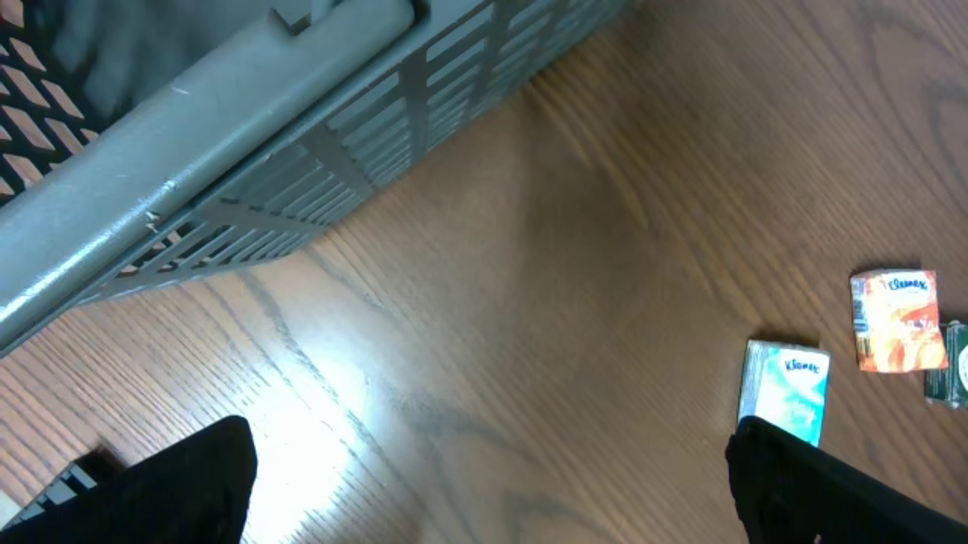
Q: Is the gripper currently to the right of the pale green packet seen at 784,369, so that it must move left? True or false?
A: false
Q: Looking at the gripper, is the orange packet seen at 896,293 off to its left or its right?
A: To grasp the orange packet seen at 896,293, the jaws have to slide right.
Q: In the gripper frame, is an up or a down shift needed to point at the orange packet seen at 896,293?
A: In the tool frame, pointing straight at the orange packet seen at 896,293 requires the gripper to move down.
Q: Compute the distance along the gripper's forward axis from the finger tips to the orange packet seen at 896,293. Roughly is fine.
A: The fingertips would draw even with the orange packet seen at 896,293 after a forward move of 24 centimetres.
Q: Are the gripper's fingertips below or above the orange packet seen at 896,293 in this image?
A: In the image, the gripper's fingertips are below the orange packet seen at 896,293.
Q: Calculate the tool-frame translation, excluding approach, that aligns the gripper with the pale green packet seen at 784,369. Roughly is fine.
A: To line the gripper up with the pale green packet seen at 784,369 in its own frame, it should move 21 centimetres to the right and 14 centimetres down.
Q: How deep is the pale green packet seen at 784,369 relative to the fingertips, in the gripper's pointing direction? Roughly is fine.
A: Projected onto the approach axis, the distance from the fingertips to the pale green packet seen at 784,369 comes to 21 centimetres.
